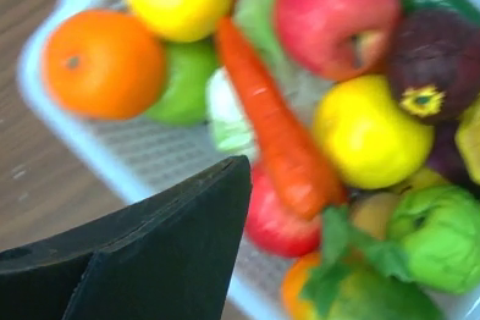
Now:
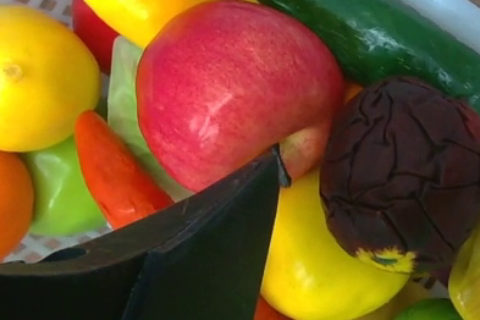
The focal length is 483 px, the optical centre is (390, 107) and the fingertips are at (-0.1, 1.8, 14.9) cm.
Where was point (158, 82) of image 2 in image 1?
out of view
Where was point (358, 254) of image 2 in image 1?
[406, 95]
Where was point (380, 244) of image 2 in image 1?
[423, 83]
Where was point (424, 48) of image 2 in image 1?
[453, 3]
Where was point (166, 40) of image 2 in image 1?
out of view
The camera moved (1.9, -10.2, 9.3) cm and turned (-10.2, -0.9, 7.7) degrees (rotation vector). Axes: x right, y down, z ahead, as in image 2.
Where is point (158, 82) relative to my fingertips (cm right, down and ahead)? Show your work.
Match in image 1: out of view, so can't triangulate
Depth by eye: about 16.1 cm
Right of the camera = (x - centre x) * depth / focal length = (158 - 390) * 16.1 / 483 = -7.7 cm
Down from the camera = (y - centre y) * depth / focal length = (82 - 107) * 16.1 / 483 = -0.8 cm
From the fingertips = (right, down, depth) - fingertips = (-7.7, -0.8, 16.1) - (-0.1, 1.8, 14.9) = (-7.6, -2.6, 1.2) cm
If I closed now, would that point be between the fingertips? no
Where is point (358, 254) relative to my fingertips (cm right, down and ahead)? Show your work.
Match in image 1: (406, 95)
Lens distortion: small
Corrected for the turn = (406, 95) rotated by (10.2, 0.9, -7.7) degrees = (406, 5)
Parallax in y = 5 - 254 = -249 px
Pixels from centre = 5 - 107 = -102 px
Depth = (focal length * move down - pixels from centre * move ahead) / parallax = (483 * (-10.2) - (-102) * 9.3) / (-249) = (-4926.6 - (-948.6)) / (-249) = -3978 / (-249) = 16.0 cm
Right of the camera = (x - centre x) * depth / focal length = (358 - 390) * 16.0 / 483 = -1.1 cm
Down from the camera = (y - centre y) * depth / focal length = (254 - 107) * 16.0 / 483 = 4.9 cm
From the fingertips = (right, down, depth) - fingertips = (-1.1, 4.9, 16.0) - (-0.1, 1.8, 14.9) = (-1.0, 3.1, 1.1) cm
If I closed now, would that point be between the fingertips? no
